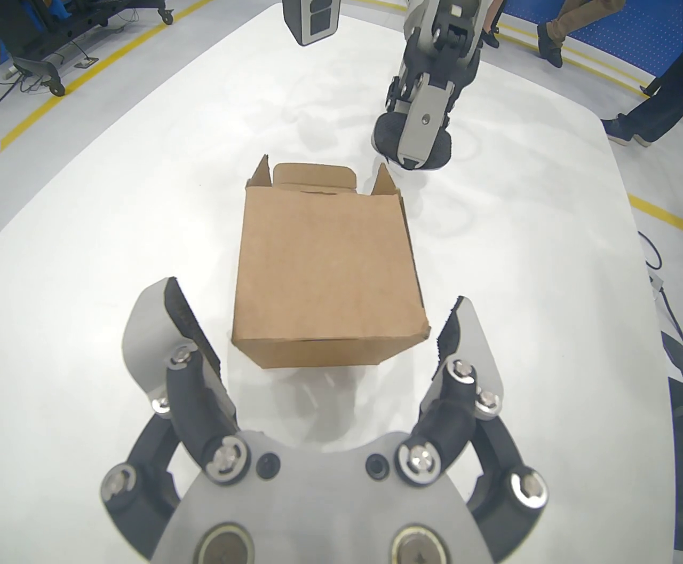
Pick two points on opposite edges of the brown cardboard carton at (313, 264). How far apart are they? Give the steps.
True size: about 8.0 cm
Edge pixels: (239, 259), (415, 273)
Apparent size = sqrt((415 - 239)^2 + (273 - 259)^2) = 177 px
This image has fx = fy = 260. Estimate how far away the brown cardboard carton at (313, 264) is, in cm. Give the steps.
Depth = focal length * true size / apparent size = 260 * 8.0 / 177 = 11.8 cm
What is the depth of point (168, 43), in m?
1.52
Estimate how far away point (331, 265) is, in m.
0.12
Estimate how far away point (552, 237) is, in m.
0.25
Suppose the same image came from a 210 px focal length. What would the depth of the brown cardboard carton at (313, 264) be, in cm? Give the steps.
Depth = focal length * true size / apparent size = 210 * 8.0 / 177 = 9.5 cm
